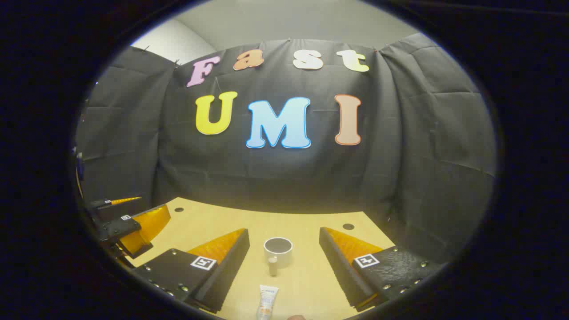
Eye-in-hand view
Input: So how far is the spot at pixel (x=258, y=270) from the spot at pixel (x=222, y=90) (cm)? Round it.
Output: 105 cm
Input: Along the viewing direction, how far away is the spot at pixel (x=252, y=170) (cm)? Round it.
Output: 76 cm
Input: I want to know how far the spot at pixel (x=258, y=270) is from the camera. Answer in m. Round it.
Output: 0.29 m
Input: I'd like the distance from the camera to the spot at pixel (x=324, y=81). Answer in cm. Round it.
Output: 68 cm
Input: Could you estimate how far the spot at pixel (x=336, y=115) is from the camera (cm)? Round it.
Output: 69 cm
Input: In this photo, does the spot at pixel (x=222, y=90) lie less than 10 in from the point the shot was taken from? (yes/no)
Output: no
